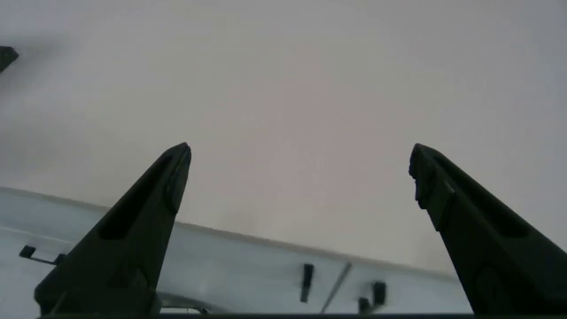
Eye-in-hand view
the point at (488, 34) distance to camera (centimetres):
40.3
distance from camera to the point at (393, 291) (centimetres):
25.1
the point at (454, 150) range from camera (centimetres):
29.5
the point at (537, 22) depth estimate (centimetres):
41.4
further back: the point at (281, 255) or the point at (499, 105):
point at (499, 105)
